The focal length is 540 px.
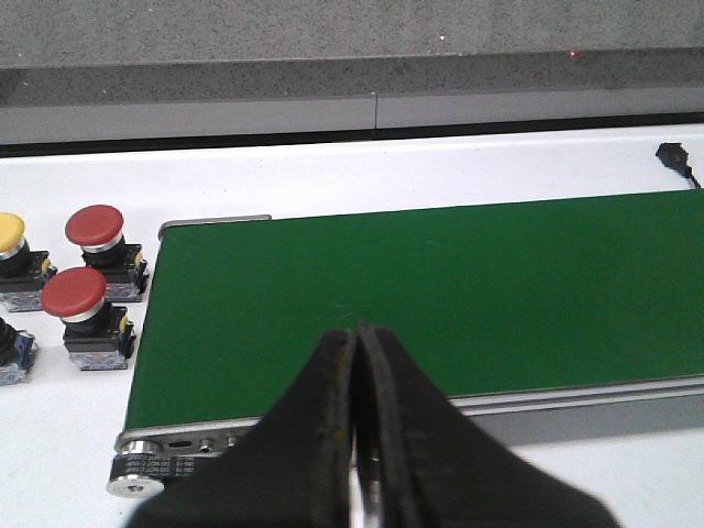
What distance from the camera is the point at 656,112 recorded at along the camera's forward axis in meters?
0.586

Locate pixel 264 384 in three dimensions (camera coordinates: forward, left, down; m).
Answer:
(0.299, 0.049, 0.080)

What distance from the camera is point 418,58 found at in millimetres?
498

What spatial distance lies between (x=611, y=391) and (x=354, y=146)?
0.344 metres

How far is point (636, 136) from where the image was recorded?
570 mm

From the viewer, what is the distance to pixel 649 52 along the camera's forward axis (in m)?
0.511

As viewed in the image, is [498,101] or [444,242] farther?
[498,101]

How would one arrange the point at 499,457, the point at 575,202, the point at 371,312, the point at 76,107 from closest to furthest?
the point at 499,457
the point at 371,312
the point at 575,202
the point at 76,107

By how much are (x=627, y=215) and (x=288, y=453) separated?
386mm

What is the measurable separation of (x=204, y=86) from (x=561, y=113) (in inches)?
14.41

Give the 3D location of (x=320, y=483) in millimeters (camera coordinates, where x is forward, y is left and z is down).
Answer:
(62, 4, 28)

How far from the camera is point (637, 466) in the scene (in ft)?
1.098

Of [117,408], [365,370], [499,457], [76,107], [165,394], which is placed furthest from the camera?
[76,107]

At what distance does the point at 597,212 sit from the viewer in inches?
15.51

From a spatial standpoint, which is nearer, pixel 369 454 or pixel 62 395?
pixel 369 454

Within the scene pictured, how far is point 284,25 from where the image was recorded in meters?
0.536

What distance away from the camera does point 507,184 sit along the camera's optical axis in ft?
1.706

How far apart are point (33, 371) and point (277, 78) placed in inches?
12.29

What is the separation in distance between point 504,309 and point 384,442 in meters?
0.274

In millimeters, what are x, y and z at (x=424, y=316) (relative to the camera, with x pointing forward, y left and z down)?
(331, -44, 47)

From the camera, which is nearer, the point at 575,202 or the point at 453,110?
the point at 575,202

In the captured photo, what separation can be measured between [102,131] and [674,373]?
0.525m

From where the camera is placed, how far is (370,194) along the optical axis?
1.673ft
